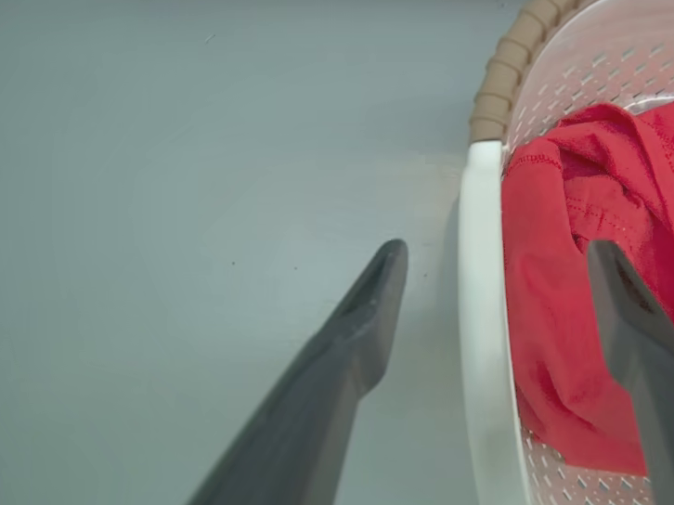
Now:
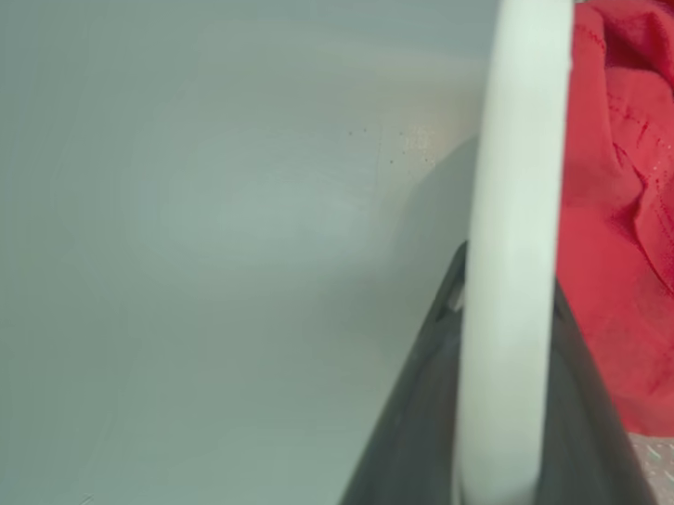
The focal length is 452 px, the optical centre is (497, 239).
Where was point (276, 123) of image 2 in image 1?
[326, 260]
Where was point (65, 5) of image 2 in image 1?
[164, 199]
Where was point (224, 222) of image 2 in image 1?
[293, 345]
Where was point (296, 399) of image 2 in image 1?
[366, 493]
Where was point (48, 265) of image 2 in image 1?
[159, 401]
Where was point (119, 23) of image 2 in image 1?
[204, 205]
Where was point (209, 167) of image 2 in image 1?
[278, 302]
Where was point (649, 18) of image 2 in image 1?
[592, 137]
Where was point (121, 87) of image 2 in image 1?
[208, 252]
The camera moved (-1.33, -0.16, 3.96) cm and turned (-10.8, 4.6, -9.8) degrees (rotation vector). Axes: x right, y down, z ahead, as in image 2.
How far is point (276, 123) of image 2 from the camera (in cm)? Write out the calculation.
Same point in image 1: (326, 260)
Lens distortion: small
With the camera's turn undone = (326, 260) rotated by (10.8, -4.6, 9.8) degrees = (286, 140)
Shift in y = 140 - 123 = 17 px
Pixels from centre = 140 - 239 = -99 px
Depth = (focal length · move down - pixels from centre · move ahead) / shift = (452 · (-0.16) - (-99) · 3.96) / 17 = (-72.32 - (-392.04)) / 17 = 319.72 / 17 = 18.8 cm
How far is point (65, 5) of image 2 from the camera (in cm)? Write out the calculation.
Same point in image 1: (164, 199)
Lens distortion: too large to triangulate
Depth ≈ 16.1 cm
